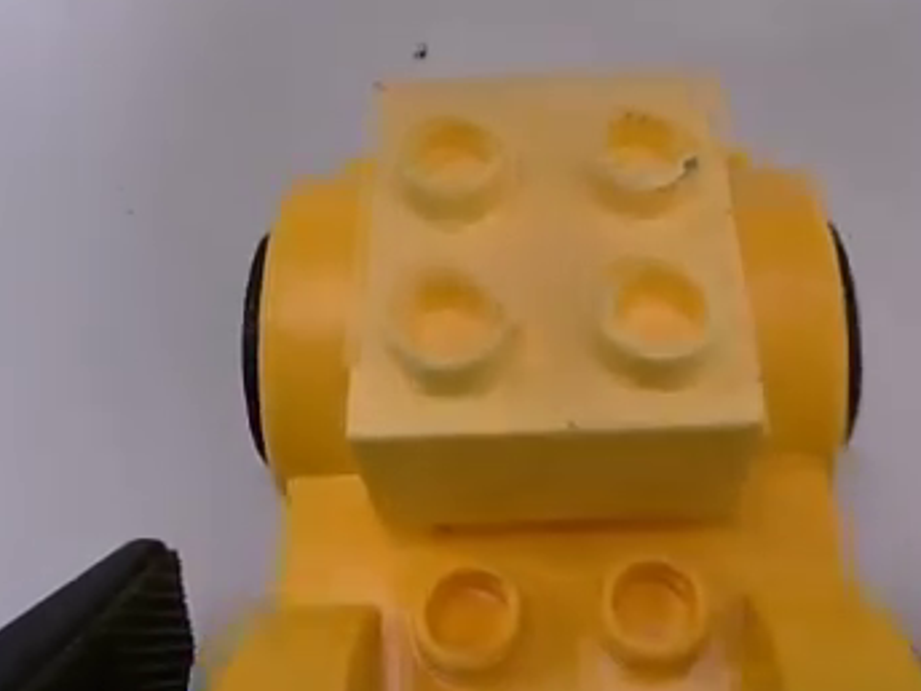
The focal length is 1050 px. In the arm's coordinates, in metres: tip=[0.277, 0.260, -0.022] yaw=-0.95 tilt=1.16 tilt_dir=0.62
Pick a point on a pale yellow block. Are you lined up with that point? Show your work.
Pale yellow block: pixel (555, 279)
Spot straight below the gripper: (559, 593)
Gap right in the image: about 0.000 m
Gap up in the image: about 0.017 m
Image right, in the arm's axes = (cos(yaw), sin(yaw)) = (cos(-0.95), sin(-0.95)) = (0.582, -0.813)
Image up, in the arm's axes = (-sin(yaw), cos(yaw)) = (0.813, 0.582)
Move = gap right * image right + gap up * image up = 0.000 * (0.582, -0.813) + 0.017 * (0.813, 0.582) = (0.014, 0.010) m
Goal = tip + move = (0.277, 0.260) + (0.014, 0.010) = (0.291, 0.270) m
Length of the move = sqrt(0.014^2 + 0.010^2) = 0.017 m
Lined up (within 0.02 m)? 0.017 < 0.02, so yes
